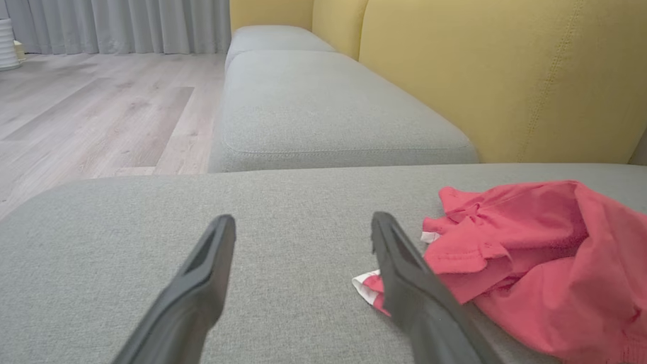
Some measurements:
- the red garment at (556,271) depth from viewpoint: 26 cm
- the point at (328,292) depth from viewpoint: 28 cm
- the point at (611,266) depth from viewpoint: 22 cm
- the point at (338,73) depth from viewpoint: 113 cm
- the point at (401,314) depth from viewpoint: 8 cm
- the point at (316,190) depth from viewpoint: 44 cm
